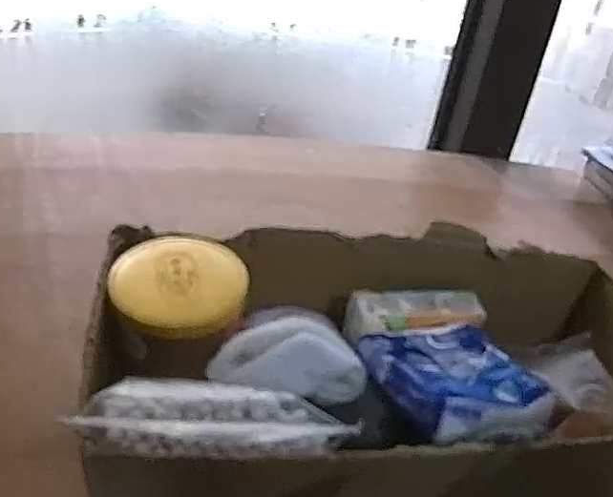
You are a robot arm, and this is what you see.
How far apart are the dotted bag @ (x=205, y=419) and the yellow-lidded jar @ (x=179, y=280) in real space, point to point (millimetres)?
About 71 millimetres apart.
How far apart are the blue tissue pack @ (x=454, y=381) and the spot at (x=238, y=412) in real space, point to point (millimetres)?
About 84 millimetres apart.
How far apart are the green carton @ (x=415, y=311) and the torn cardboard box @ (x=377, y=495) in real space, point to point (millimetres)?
About 98 millimetres apart.
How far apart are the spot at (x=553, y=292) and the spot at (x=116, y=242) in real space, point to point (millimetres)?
About 228 millimetres apart.
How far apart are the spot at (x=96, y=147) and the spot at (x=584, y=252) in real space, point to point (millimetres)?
About 419 millimetres apart.
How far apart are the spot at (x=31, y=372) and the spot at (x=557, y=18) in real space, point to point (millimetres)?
About 550 millimetres apart.
